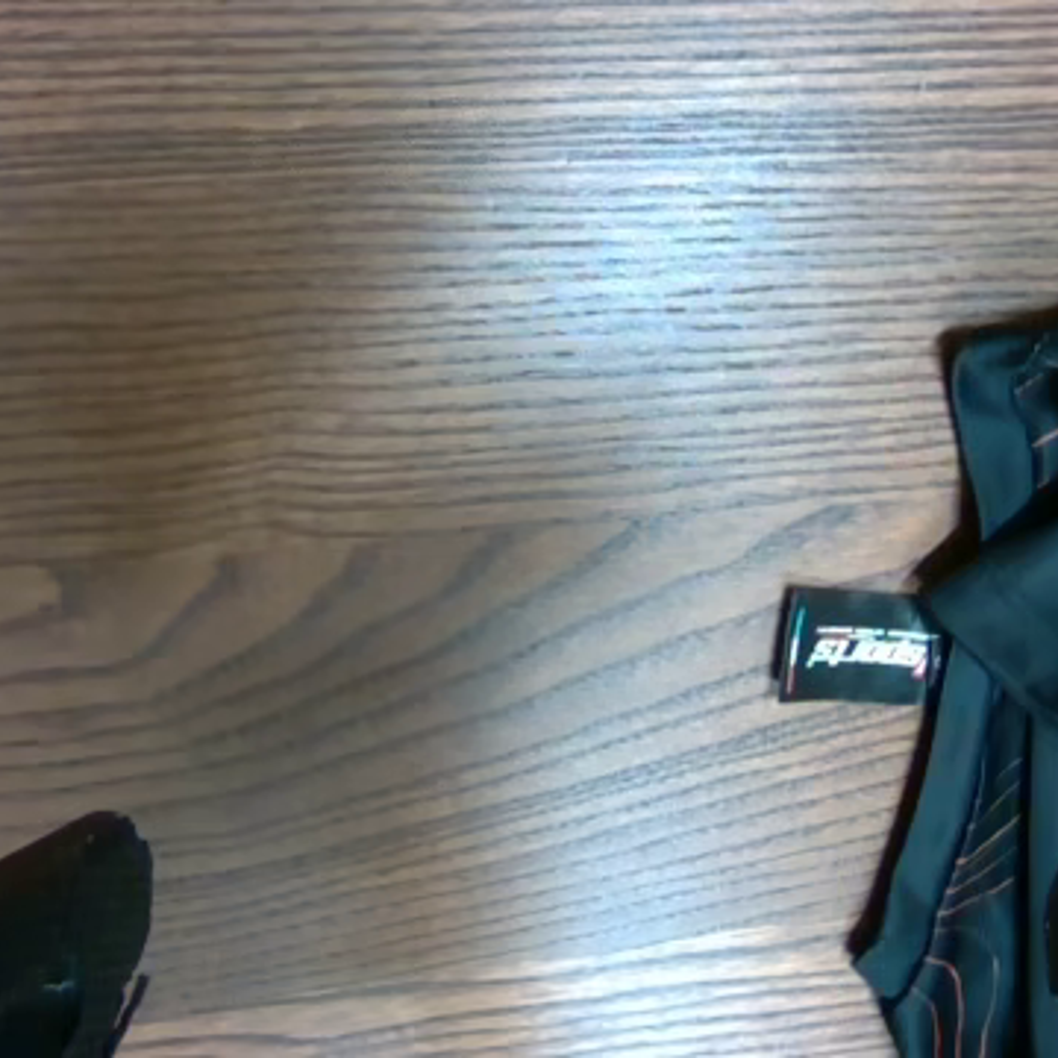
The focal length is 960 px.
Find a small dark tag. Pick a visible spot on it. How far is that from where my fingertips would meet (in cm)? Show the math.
Where the fingertips would meet: pixel (595, 870), depth ≈ 9.5 cm
Small dark tag: pixel (859, 650), depth ≈ 24.6 cm
Forward = object depth − fingertip depth = 24.6 − 9.5 = 15.1 cm
Right of the fingertips ≈ 6.6 cm
Down from the fingertips ≈ -0.3 cm
Straight-line distance = √(forward² + right² + down²) = √(15.1² + 6.6² + (-0.3)²) = 16.5 cm
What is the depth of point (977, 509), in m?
0.242
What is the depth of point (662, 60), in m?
0.206
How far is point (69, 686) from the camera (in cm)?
21.9
